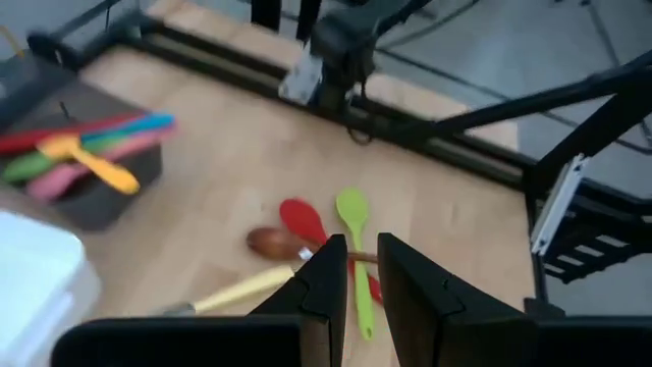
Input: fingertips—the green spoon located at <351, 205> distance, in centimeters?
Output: 33.6
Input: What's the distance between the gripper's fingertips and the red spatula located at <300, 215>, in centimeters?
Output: 31.1
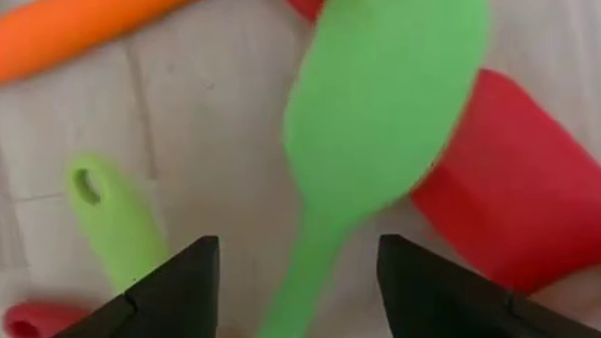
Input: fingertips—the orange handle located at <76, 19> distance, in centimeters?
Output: 9.2
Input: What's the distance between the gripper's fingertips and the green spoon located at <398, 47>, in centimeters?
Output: 5.7
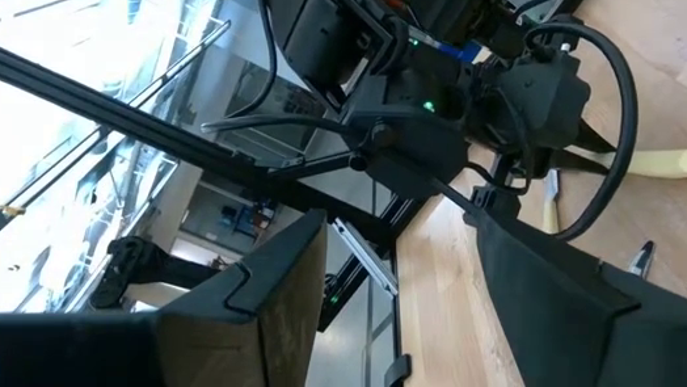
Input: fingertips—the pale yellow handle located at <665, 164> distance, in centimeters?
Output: 29.1
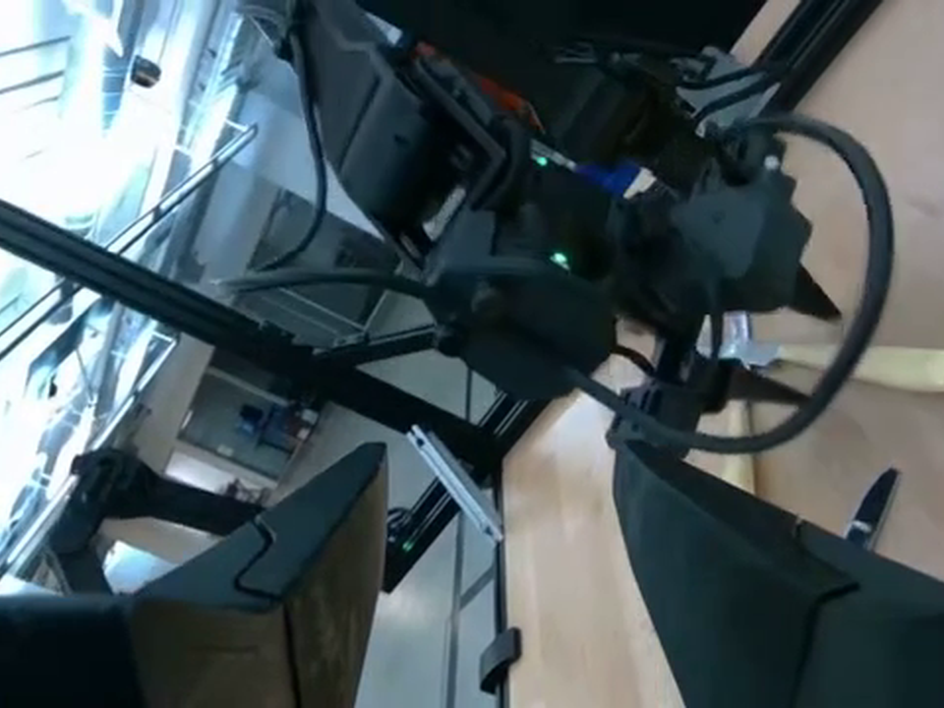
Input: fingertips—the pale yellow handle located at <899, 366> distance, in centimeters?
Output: 29.3
